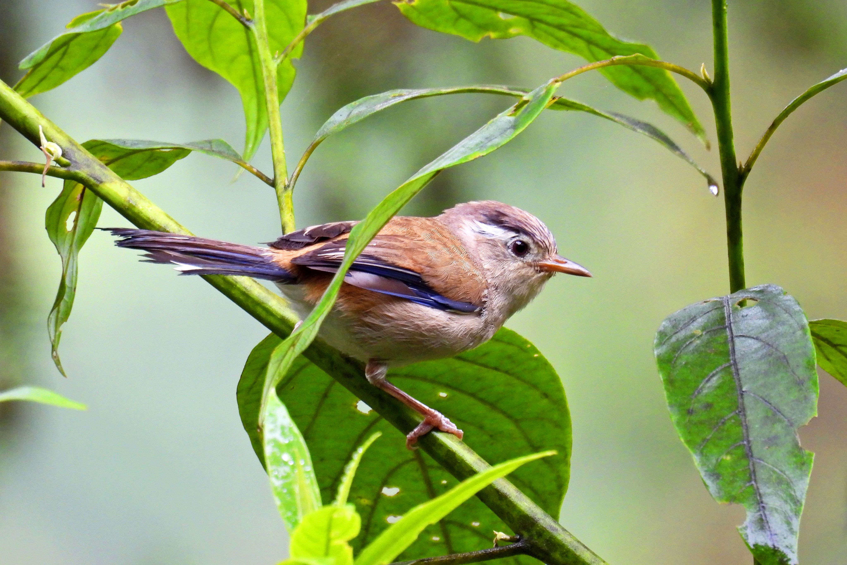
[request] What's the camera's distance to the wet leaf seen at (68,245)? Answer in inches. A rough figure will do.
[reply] 12 inches or so.
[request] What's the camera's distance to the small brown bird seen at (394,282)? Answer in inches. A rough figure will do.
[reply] 13 inches or so.
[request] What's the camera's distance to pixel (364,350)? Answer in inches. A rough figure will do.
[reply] 13 inches or so.
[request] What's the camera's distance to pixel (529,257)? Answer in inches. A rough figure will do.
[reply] 15 inches or so.
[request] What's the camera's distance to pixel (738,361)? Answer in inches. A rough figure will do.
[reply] 9 inches or so.
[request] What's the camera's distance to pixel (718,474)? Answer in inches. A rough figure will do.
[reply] 9 inches or so.
